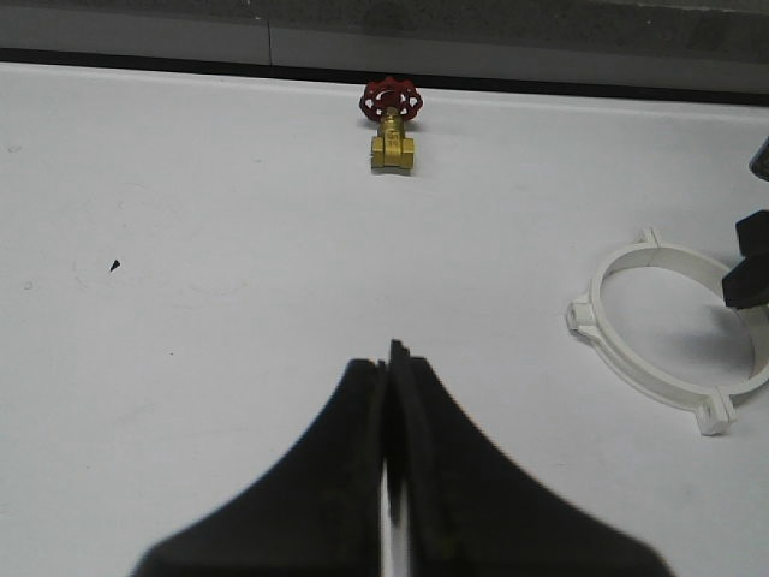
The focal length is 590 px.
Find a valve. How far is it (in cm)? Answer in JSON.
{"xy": [391, 102], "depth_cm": 49.4}
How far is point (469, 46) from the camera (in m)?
0.537
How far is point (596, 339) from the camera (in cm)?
37.7
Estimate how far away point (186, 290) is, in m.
0.385
